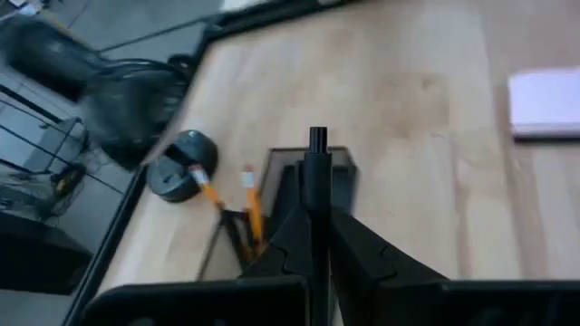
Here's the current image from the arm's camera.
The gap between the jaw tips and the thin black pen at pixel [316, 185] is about 15 mm.
